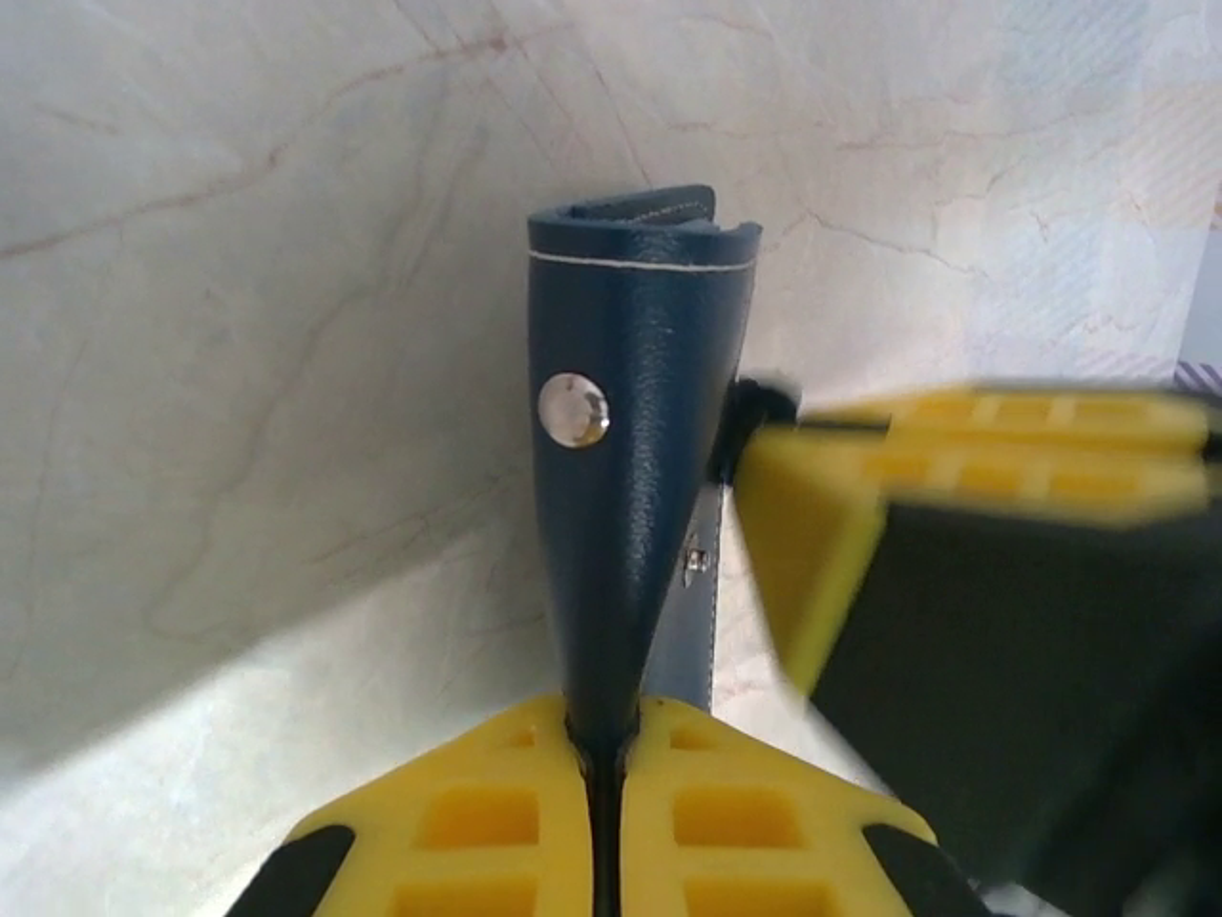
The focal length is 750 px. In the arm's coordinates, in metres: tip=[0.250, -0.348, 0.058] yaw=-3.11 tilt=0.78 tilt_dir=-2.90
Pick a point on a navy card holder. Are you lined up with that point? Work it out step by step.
Navy card holder: at (638, 384)
Where the gripper would land if lowered vertically: (431, 628)
Offset right in the picture ≈ -0.006 m (as if seen from straight overhead; perspective puts the point's pixel right of the landing spot)
Offset up in the picture ≈ 0.048 m
Picture right, in the arm's axes = (cos(yaw), sin(yaw)) = (cos(-3.11), sin(-3.11)) = (-1.000, -0.032)
Picture up, in the arm's axes = (-sin(yaw), cos(yaw)) = (0.032, -1.000)
Move = offset right * picture right + offset up * picture up = -0.006 * (-1.000, -0.032) + 0.048 * (0.032, -1.000) = (0.008, -0.048) m
New position = tip + move = (0.250, -0.348) + (0.008, -0.048) = (0.258, -0.396) m
Distance to move = sqrt(0.008^2 + (-0.048)^2) = 0.049 m
Lined up (within 0.02 m)? 0.049 >= 0.02, so no
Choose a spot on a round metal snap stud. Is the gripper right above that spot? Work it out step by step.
Round metal snap stud: at (573, 411)
Where the gripper would land if lowered vertically: (431, 628)
Offset right in the picture ≈ -0.010 m (as if seen from straight overhead; perspective puts the point's pixel right of the landing spot)
Offset up in the picture ≈ 0.045 m
Picture right, in the arm's axes = (cos(yaw), sin(yaw)) = (cos(-3.11), sin(-3.11)) = (-1.000, -0.032)
Picture up, in the arm's axes = (-sin(yaw), cos(yaw)) = (0.032, -1.000)
Move = offset right * picture right + offset up * picture up = -0.010 * (-1.000, -0.032) + 0.045 * (0.032, -1.000) = (0.011, -0.045) m
New position = tip + move = (0.250, -0.348) + (0.011, -0.045) = (0.261, -0.393) m
Distance to move = sqrt(0.011^2 + (-0.045)^2) = 0.046 m
Lined up (within 0.02 m)? 0.046 >= 0.02, so no
